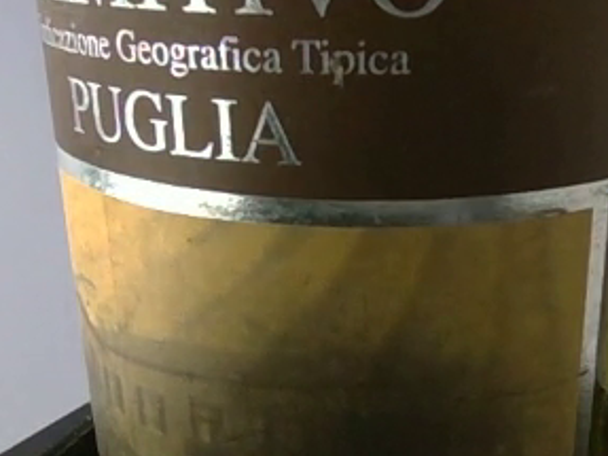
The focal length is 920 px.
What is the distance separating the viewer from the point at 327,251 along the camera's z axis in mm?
83

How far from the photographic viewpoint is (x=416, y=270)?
0.083 meters

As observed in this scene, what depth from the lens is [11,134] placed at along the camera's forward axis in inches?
27.19

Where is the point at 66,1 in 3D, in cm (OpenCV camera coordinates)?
(-2.1, -2.1, 8.9)

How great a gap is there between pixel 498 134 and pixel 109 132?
3.6 centimetres

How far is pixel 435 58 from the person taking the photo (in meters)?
0.078

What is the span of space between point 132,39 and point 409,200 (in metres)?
0.028

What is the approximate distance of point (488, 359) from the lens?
0.283 ft

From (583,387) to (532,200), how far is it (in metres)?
0.023

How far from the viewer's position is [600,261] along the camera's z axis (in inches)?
3.49

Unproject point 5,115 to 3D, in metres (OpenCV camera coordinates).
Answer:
(-0.210, -0.079, 0.697)

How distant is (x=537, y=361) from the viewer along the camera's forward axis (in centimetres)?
8.8

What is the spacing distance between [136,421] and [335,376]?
0.024 m

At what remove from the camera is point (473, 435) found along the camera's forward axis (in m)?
0.088

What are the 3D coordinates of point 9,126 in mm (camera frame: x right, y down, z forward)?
(-206, -71, 693)

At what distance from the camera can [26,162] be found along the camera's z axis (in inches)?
26.85

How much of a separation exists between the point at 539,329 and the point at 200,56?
4.0cm

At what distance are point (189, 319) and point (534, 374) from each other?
0.034 meters
